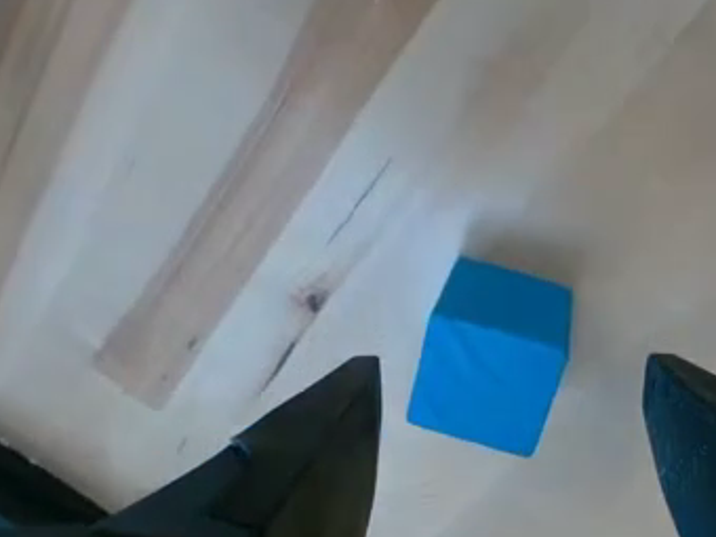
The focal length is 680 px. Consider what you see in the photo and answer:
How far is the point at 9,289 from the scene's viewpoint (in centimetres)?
20.9

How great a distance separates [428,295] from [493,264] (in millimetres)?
19

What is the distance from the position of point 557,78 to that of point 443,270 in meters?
0.052

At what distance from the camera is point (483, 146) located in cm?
15.1

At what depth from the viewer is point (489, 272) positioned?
158mm

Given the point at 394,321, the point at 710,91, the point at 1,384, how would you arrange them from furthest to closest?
the point at 1,384 → the point at 394,321 → the point at 710,91

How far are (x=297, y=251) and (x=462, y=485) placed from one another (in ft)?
0.262

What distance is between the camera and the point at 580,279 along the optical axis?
0.156m

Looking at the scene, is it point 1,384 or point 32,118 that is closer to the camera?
point 32,118

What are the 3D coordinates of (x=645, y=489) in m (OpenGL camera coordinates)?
(0.077, -0.059, -0.172)

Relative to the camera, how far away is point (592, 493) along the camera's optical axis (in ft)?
0.582

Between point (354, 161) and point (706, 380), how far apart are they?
9.7 centimetres

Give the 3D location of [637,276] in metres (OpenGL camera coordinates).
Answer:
(0.065, -0.002, -0.151)

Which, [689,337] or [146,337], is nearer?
[689,337]

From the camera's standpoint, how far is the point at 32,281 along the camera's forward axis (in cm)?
20.5

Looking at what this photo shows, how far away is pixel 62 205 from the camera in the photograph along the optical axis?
191mm

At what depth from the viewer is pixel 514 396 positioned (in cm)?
14.1
